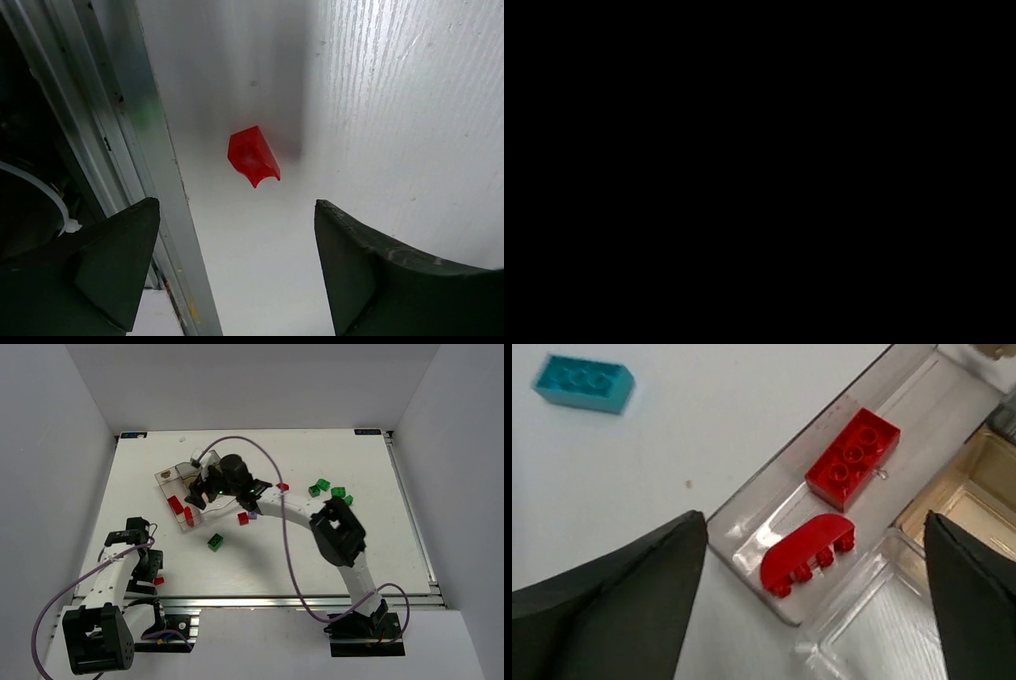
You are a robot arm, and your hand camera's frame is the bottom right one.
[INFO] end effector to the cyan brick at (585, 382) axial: 18.9 cm
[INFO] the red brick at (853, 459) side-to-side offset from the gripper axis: right by 1.8 cm
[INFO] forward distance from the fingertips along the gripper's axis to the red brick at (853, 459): 12.0 cm
